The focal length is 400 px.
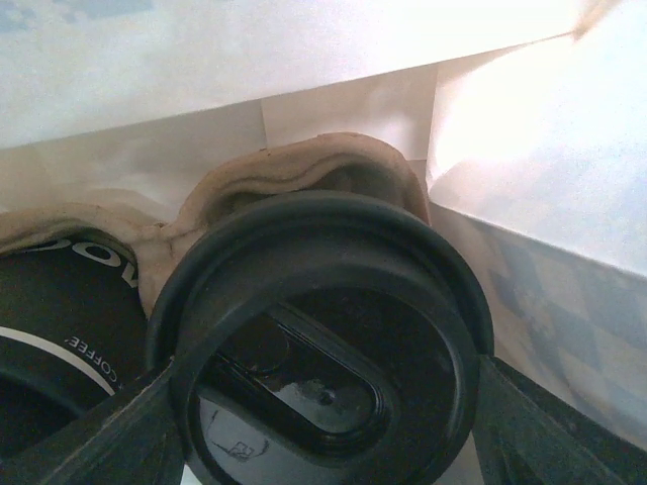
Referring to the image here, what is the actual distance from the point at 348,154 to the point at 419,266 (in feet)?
0.182

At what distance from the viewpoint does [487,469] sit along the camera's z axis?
3.56 inches

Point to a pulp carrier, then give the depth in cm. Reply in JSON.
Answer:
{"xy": [304, 167], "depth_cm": 13.8}

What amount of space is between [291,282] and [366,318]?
0.068 feet

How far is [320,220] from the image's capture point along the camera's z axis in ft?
0.313

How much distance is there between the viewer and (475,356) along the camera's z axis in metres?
0.091

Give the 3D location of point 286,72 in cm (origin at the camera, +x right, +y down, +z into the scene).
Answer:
(-1.0, -5.2, 11.8)

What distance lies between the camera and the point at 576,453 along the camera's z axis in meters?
0.060

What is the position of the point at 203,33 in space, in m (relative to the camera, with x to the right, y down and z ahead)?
(-0.034, -0.062, 0.116)

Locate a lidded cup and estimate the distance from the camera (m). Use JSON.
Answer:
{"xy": [324, 354], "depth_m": 0.091}

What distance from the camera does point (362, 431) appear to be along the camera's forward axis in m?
0.095

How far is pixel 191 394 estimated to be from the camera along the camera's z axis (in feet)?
0.273

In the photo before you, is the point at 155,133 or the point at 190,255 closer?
the point at 190,255

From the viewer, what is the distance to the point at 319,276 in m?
0.080

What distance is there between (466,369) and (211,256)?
65 mm

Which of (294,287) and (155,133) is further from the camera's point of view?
(155,133)

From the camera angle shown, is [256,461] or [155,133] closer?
[256,461]

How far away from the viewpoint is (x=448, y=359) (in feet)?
0.297

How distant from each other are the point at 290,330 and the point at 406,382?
30 millimetres
